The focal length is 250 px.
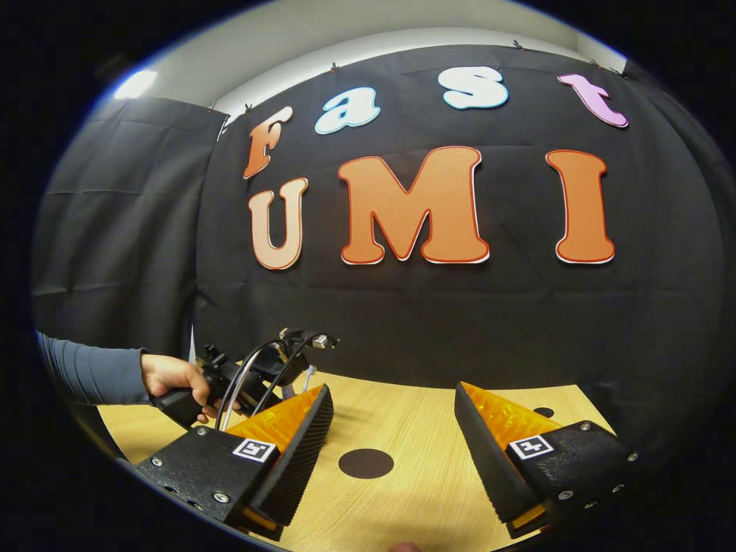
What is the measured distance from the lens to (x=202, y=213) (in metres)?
0.853

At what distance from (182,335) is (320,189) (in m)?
0.853

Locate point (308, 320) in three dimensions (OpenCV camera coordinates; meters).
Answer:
(-0.181, 0.152, 0.720)

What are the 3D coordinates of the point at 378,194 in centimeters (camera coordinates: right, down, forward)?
(2.2, -22.0, 55.7)

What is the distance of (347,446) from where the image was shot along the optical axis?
355 millimetres

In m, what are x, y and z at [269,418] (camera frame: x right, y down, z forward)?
(-0.052, 0.080, 0.098)

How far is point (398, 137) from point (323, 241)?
0.369 metres

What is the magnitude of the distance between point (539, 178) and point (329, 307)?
2.092 ft

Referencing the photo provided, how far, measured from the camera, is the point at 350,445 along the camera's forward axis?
358 millimetres

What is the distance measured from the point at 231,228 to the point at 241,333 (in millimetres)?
458

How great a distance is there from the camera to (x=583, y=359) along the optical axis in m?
0.379

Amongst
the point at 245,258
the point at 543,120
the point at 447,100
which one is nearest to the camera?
the point at 543,120

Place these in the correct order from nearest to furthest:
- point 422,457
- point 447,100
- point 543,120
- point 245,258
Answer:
point 422,457 → point 543,120 → point 447,100 → point 245,258

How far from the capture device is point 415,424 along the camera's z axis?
1.383 ft

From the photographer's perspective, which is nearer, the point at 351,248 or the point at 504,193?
the point at 504,193

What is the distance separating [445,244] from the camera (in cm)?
50.0

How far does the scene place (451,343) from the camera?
0.536m

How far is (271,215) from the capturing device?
2.468ft

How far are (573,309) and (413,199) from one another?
1.476ft

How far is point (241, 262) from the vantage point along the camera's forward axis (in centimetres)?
83.6

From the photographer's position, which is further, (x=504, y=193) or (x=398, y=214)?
(x=398, y=214)

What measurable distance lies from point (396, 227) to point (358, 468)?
1.831ft
